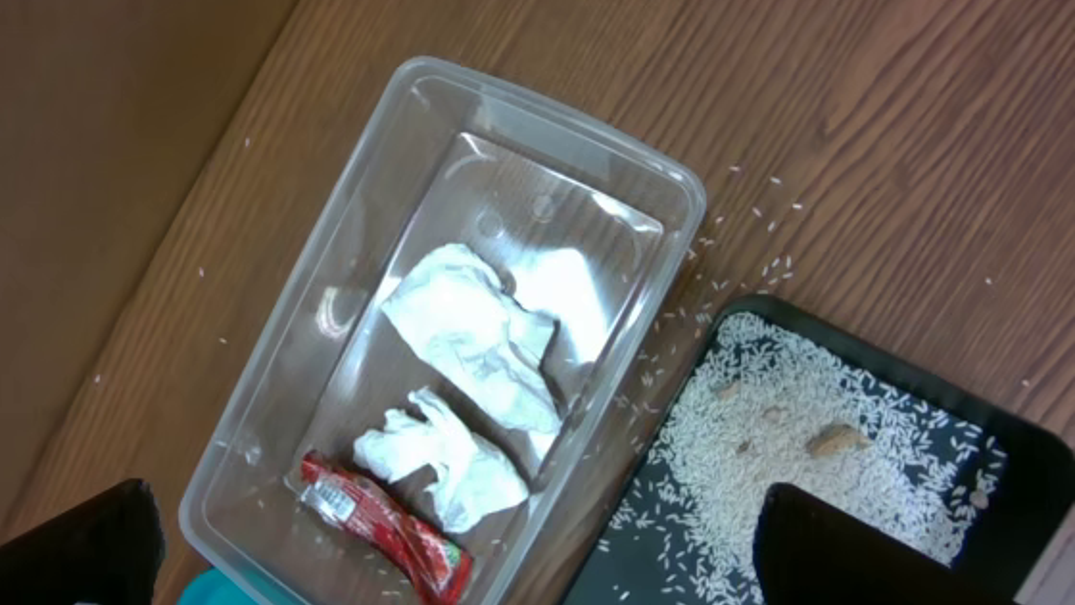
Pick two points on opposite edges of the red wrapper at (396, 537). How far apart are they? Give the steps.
Actual span ≈ 13.9 cm
Edges: (305, 457), (462, 595)
Apparent span = sqrt((462 - 305)^2 + (595 - 457)^2) = 209 px
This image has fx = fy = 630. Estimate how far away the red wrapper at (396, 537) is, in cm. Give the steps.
Depth = focal length * actual span / apparent span = 630 * 13.9 / 209 = 41.9 cm
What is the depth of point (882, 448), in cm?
35.7
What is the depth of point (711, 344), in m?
0.39
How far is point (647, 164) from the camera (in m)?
0.31
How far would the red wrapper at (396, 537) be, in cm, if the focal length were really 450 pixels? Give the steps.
Depth = focal length * actual span / apparent span = 450 * 13.9 / 209 = 29.9 cm
